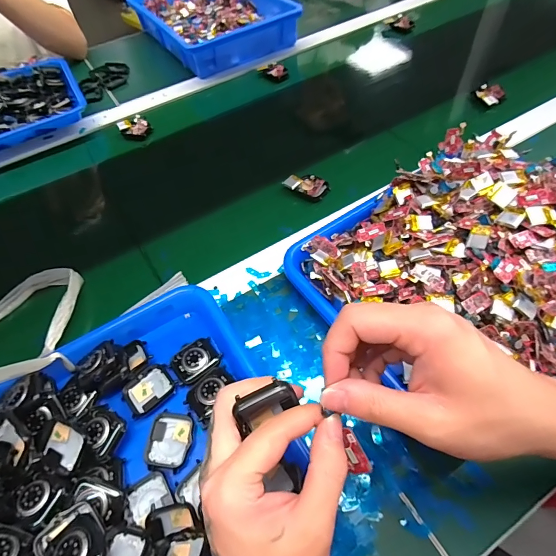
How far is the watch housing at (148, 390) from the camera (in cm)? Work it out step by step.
Edges: (128, 405), (168, 373)
Real size ≈ 4.8 cm
Size in the image = sqrt((168 - 128)^2 + (405 - 373)^2) = 51 px
Focal length ≈ 360 px
Depth = focal length * real size / size in the image = 360 * 4.8 / 51 = 33.9 cm
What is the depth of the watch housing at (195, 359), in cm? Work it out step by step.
Edges: (175, 374), (213, 346)
Real size ≈ 4.6 cm
Size in the image = sqrt((213 - 175)^2 + (374 - 346)^2) = 47 px
Depth = focal length * real size / size in the image = 360 * 4.6 / 47 = 35.2 cm
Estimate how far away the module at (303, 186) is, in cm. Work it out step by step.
Edges: (289, 176), (325, 194)
Real size ≈ 5.6 cm
Size in the image = sqrt((325 - 289)^2 + (194 - 176)^2) = 40 px
Depth = focal length * real size / size in the image = 360 * 5.6 / 40 = 50.4 cm
